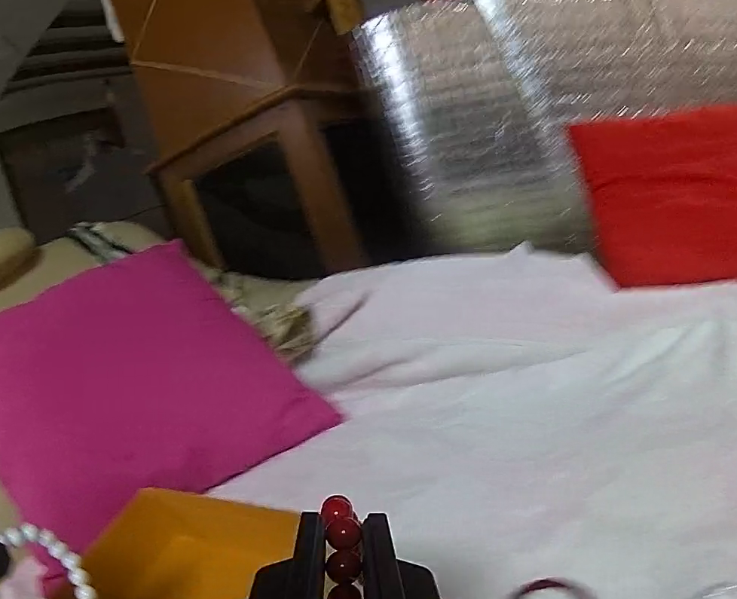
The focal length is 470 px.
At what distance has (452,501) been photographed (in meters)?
0.320

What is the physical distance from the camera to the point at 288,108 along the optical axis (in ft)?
2.767

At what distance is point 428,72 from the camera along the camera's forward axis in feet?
3.033

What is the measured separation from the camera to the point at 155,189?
4097 mm

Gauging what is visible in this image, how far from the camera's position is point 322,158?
88.1 centimetres

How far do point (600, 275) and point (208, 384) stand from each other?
1.756 feet

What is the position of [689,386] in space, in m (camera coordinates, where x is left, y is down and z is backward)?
(-0.303, 0.061, -0.354)

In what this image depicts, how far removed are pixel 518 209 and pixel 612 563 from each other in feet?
2.784

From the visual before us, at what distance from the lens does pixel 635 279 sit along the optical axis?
2.174 ft

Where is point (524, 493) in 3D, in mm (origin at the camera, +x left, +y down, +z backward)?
(-118, 137, -305)

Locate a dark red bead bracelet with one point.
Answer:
(345, 571)

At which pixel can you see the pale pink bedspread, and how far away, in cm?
(594, 447), 32.6 cm

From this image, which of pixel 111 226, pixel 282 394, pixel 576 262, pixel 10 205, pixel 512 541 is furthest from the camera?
pixel 10 205

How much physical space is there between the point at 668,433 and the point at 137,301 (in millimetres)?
575

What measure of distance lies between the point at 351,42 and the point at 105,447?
0.962 meters

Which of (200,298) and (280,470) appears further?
(200,298)

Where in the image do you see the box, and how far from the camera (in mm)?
(194, 552), 328 mm

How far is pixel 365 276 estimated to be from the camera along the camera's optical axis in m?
0.734

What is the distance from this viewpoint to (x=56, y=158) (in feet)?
12.367

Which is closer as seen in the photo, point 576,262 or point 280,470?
point 280,470

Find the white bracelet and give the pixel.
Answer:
[51,590]
